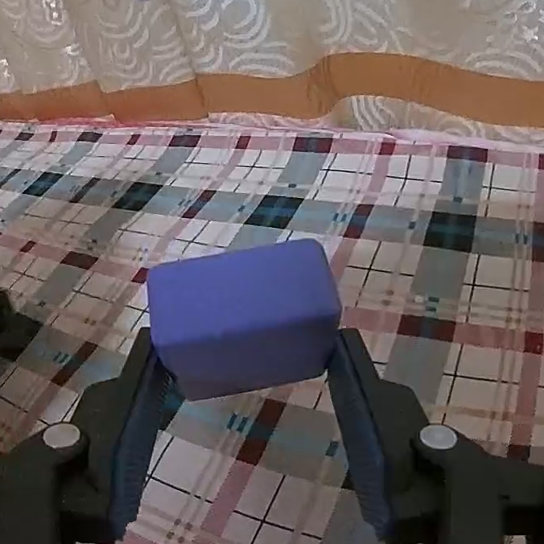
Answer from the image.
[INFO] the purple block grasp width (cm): 3.8
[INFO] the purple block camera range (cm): 9.7
